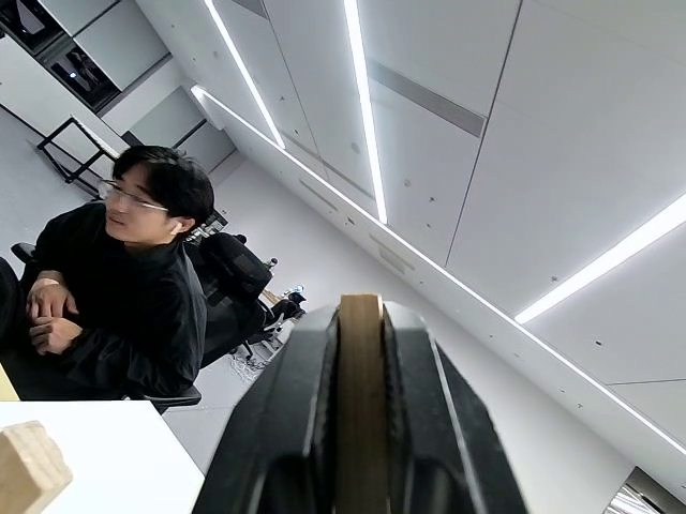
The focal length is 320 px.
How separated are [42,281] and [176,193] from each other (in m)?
0.44

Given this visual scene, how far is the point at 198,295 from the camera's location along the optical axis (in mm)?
986

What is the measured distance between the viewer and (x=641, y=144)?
5.140 feet

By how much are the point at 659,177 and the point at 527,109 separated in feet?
2.44

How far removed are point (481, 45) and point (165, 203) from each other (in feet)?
6.09

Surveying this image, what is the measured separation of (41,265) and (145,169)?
0.47m

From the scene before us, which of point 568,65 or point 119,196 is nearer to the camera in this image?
point 119,196

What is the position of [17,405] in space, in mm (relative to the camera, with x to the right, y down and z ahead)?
(-460, 168, 436)

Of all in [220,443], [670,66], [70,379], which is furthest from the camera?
[670,66]

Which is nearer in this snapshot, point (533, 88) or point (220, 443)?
point (220, 443)

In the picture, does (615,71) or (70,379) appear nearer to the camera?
(70,379)

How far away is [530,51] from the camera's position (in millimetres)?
1639

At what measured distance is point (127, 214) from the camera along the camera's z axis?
0.81 meters

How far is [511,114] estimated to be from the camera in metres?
1.93

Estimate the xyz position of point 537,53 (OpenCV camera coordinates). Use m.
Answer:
(0.914, -1.144, 1.616)

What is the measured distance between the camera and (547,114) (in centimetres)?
178.7

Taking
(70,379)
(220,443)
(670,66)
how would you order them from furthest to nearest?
(670,66), (70,379), (220,443)

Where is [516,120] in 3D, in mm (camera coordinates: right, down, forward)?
(964, -963, 1937)

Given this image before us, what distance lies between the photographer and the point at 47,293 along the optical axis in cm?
82.9

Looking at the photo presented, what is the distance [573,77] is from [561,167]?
51.0 centimetres

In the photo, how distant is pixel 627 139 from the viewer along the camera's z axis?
159.9 centimetres

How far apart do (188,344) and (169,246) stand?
27.8 centimetres

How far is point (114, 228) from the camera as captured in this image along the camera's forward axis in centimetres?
82.2
